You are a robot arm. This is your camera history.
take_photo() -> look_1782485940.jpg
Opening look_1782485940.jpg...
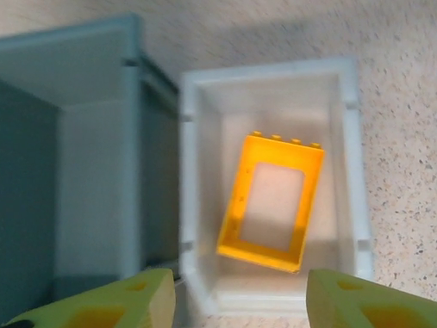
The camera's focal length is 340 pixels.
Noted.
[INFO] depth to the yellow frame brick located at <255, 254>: 26.0 centimetres.
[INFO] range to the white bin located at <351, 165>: 21.0 centimetres.
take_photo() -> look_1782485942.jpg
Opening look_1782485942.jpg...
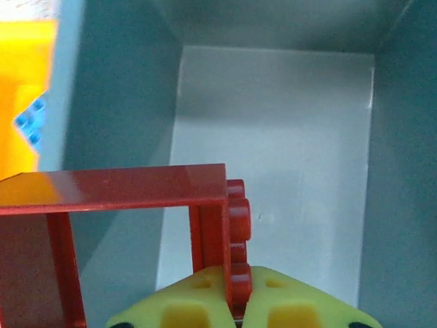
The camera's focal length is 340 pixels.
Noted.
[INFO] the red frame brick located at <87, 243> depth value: 13.2 centimetres.
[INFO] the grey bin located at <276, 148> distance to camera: 21.8 centimetres.
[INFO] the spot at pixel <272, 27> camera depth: 19.7 centimetres.
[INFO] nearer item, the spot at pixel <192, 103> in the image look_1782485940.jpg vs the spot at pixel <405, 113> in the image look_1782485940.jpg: The spot at pixel <192, 103> in the image look_1782485940.jpg.
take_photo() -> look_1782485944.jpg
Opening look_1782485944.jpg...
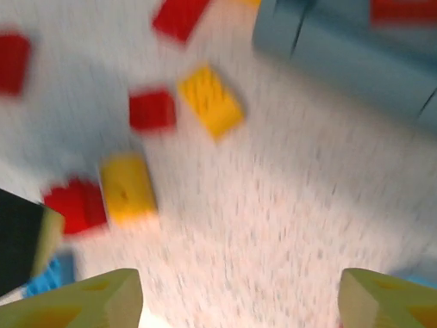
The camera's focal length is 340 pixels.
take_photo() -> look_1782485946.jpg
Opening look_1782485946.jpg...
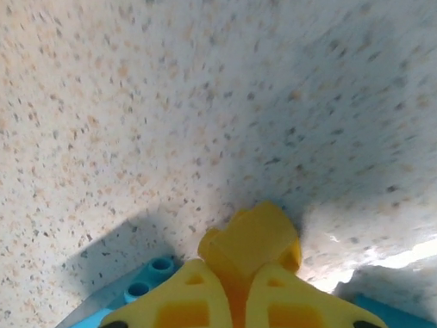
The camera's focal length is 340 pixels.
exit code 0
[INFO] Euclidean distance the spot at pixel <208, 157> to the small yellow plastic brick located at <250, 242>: 3.6 centimetres.
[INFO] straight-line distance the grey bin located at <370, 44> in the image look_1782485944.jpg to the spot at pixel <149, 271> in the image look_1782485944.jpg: 22.6 centimetres.
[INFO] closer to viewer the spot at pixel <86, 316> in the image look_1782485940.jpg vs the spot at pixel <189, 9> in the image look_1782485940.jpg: The spot at pixel <86, 316> in the image look_1782485940.jpg.
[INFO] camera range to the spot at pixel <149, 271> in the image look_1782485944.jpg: 26.6 centimetres.
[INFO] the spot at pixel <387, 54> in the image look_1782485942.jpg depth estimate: 18.9 centimetres.
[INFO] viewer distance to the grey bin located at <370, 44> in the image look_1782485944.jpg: 20.3 centimetres.
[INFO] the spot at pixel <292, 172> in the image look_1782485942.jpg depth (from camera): 21.5 centimetres.
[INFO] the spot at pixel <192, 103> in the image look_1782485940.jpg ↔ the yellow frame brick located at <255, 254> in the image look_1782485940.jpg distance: 12.4 centimetres.
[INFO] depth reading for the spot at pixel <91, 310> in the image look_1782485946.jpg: 12.3 centimetres.
